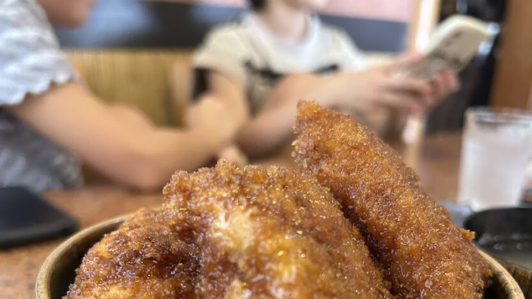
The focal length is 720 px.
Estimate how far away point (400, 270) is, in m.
0.296
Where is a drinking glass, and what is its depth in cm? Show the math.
Pixel: (496, 156)
Edge pixels: (478, 209), (510, 110)
Apparent span = sqrt((510 - 478)^2 + (209 - 110)^2) = 104 px
Physical span ≈ 8.9 cm
Depth = focal length * physical span / apparent span = 720 * 8.9 / 104 = 61.6 cm
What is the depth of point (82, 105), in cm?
64.1
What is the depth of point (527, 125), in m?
0.604
